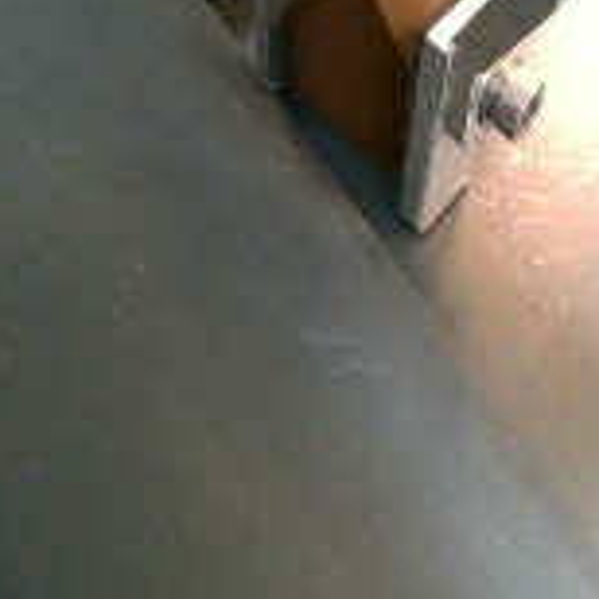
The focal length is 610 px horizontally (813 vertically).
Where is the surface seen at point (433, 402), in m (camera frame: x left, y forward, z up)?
(-0.019, 0.089, -0.011)

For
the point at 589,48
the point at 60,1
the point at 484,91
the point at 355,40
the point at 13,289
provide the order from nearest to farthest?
the point at 13,289
the point at 60,1
the point at 484,91
the point at 355,40
the point at 589,48

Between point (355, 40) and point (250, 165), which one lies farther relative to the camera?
point (355, 40)

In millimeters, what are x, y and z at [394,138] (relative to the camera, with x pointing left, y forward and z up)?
(-22, 137, 28)

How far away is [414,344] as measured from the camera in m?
0.099

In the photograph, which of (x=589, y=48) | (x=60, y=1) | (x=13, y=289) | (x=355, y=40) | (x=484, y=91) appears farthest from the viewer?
(x=589, y=48)

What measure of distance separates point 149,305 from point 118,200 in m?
0.012

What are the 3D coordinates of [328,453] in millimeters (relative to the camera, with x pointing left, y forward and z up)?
(-3, 61, -11)

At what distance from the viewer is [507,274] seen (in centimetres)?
13.1

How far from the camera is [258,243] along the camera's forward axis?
8.2cm

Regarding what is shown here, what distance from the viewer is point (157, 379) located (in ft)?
0.165

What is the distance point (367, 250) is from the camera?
11.5 cm

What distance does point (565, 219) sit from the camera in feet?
0.447

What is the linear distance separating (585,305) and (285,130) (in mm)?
70

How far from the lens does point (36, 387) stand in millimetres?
42

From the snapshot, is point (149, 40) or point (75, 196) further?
point (149, 40)

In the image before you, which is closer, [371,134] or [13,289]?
[13,289]

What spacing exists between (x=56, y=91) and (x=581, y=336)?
10.4 centimetres

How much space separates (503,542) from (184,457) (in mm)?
46

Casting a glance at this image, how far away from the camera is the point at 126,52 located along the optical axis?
9.4cm

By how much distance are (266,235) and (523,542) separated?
0.046m

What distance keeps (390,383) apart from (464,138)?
0.150ft

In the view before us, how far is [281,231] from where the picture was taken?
0.091 meters
